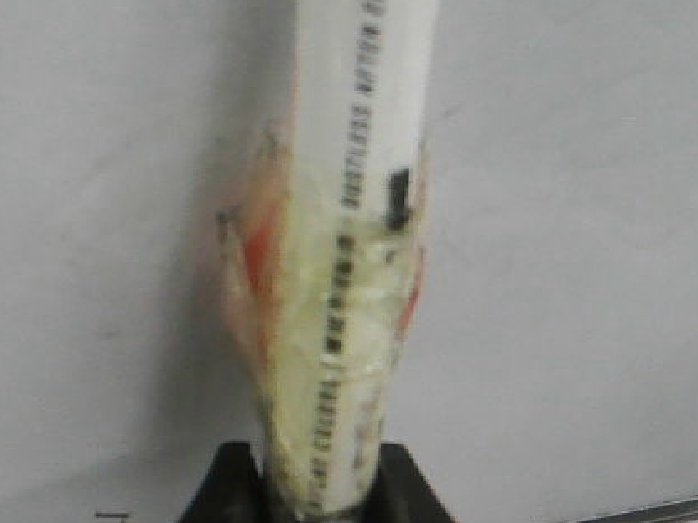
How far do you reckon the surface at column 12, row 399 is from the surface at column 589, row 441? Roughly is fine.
107 millimetres
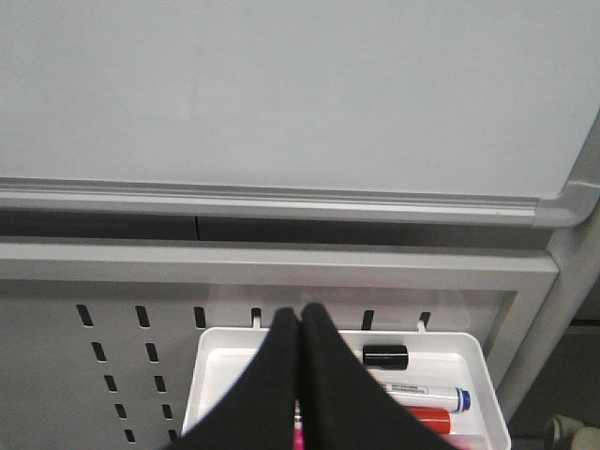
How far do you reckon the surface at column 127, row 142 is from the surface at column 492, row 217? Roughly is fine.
214 millimetres
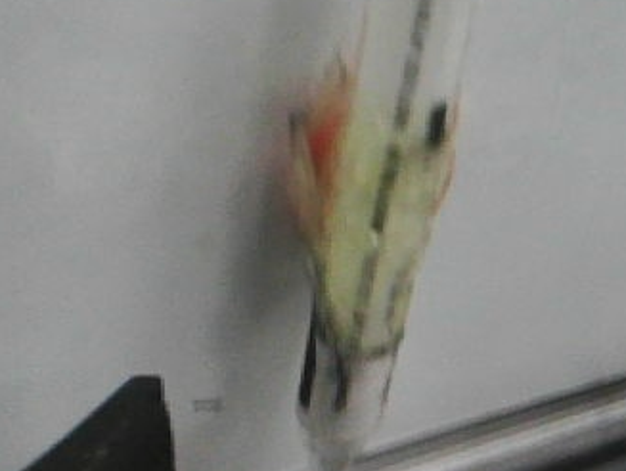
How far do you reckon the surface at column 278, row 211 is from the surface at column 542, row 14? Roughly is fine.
53 millimetres
